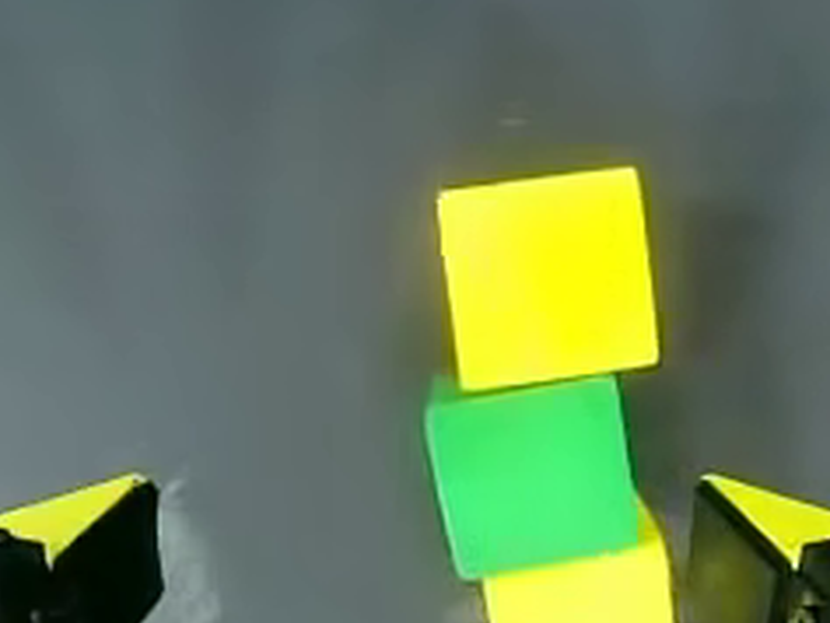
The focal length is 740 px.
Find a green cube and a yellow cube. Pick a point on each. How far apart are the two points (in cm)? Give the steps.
Green cube: pixel (534, 463), depth ~ 10.3 cm
Yellow cube: pixel (548, 271), depth ~ 10.2 cm
Offset in the image plane ~ 2.8 cm
Depth offset = 10.3 - 10.2 = 0.1 cm
Total distance = sqrt(offset in the image plane**2 + depth offset**2) = sqrt(2.8**2 + 0.1**2) = 2.8 cm
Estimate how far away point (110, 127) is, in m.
0.136
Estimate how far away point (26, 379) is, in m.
0.139
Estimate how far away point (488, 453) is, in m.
0.103
